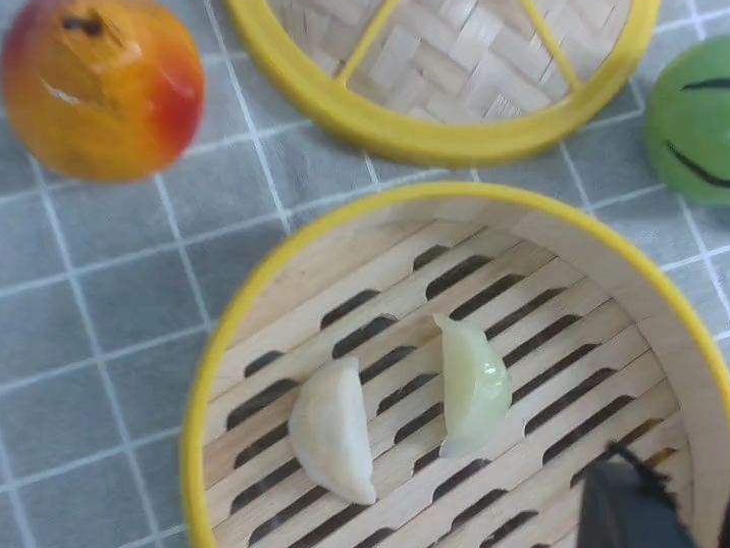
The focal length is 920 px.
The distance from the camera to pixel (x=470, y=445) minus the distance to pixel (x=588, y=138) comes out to -98 mm.
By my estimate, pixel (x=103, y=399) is 390 mm from the camera.
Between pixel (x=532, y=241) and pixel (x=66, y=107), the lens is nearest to pixel (x=66, y=107).
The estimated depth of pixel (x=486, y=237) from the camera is 406 mm.
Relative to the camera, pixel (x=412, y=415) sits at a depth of 386 mm.
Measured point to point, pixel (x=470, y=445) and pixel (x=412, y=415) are 27 mm apart.
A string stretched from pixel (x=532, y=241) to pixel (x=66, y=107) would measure 201 mm.
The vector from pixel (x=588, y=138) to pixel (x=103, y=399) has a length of 271 mm.
